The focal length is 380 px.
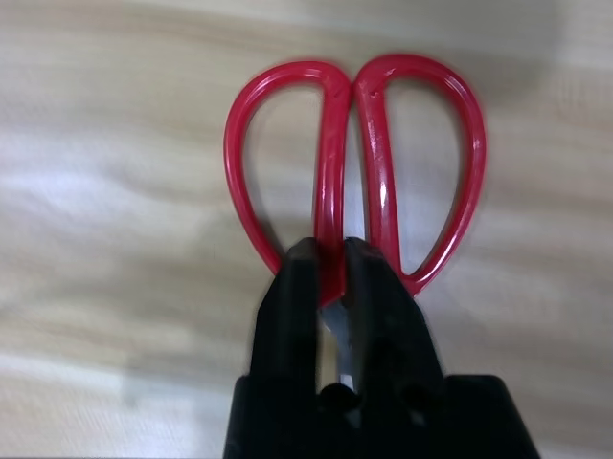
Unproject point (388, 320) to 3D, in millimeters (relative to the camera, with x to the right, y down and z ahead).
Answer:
(17, 19, 77)

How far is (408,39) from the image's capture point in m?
0.130

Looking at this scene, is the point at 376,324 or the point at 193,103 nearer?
the point at 376,324

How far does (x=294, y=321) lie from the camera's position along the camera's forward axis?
0.077 meters

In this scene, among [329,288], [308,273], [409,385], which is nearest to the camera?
[409,385]

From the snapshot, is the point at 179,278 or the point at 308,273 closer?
the point at 308,273

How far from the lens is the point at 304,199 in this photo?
0.131 meters

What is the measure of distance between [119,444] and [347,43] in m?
0.162

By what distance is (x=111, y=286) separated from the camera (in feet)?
0.437

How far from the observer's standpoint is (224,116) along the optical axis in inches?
5.15

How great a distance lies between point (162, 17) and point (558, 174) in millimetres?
147

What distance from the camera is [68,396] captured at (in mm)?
133

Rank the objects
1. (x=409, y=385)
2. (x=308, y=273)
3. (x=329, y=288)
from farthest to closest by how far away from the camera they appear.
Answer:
(x=329, y=288) → (x=308, y=273) → (x=409, y=385)

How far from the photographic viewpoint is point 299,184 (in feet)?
0.429

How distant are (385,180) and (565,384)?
8.7 cm

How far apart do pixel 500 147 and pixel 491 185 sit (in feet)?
0.044

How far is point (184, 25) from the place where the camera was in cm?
13.3

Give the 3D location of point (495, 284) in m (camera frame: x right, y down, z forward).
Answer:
(0.062, 0.018, 0.122)

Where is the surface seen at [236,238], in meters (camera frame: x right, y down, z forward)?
(-0.023, 0.003, 0.128)

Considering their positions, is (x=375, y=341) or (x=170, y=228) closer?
(x=375, y=341)

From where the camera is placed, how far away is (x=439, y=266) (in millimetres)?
124

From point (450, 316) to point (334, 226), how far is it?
0.157 ft

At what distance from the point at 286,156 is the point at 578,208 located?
9.9 centimetres
